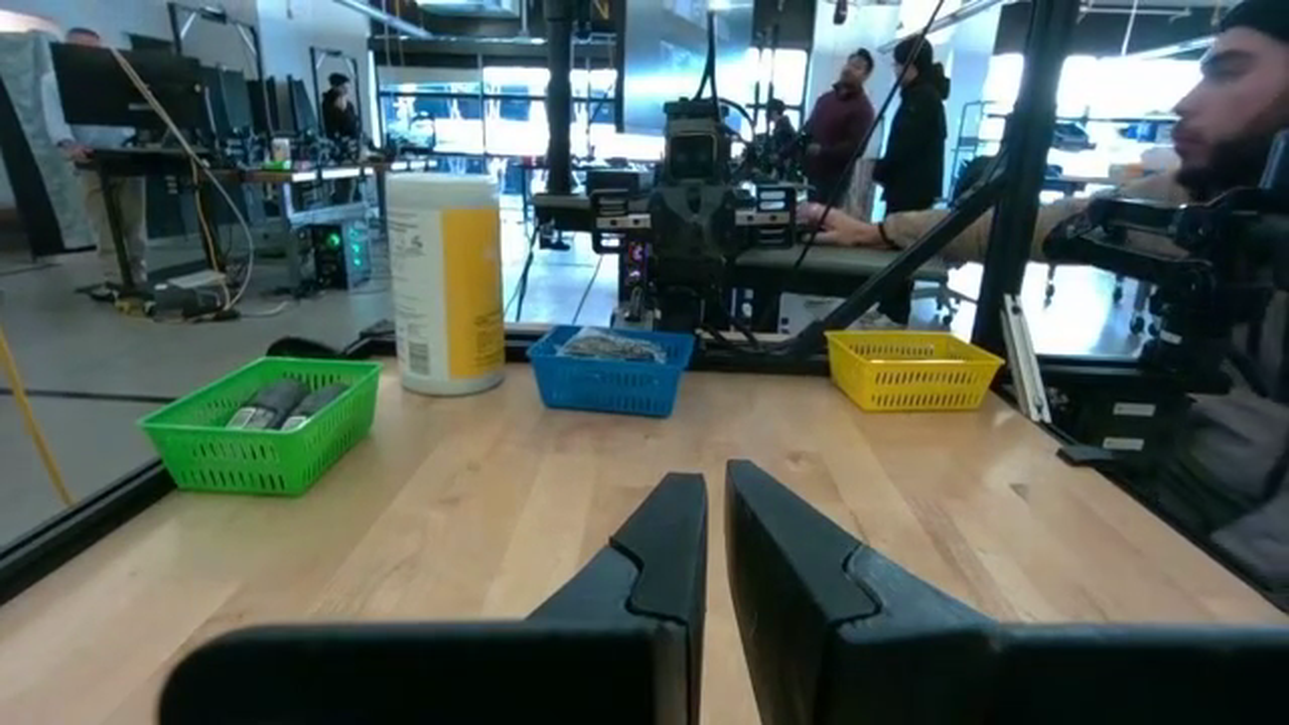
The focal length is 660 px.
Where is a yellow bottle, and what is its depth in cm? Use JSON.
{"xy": [446, 282], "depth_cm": 60.0}
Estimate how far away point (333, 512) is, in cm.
44.1
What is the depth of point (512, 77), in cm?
390.3
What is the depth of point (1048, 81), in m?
0.64
